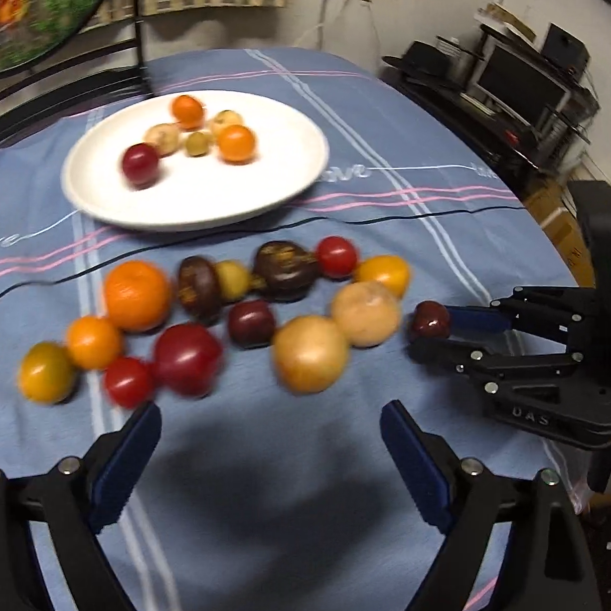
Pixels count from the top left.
The dark red fruit at (187, 356) has a width of 3.7 cm.
From the viewpoint of this photo, the small orange fruit at (137, 291) is 16.8 cm away.
In this photo, of the dark red fruit at (187, 356) and the white plate at (195, 193), the more distant one is the white plate.
The straight-line distance between the white plate at (195, 193) and the dark red fruit at (187, 356) is 16.0 cm.
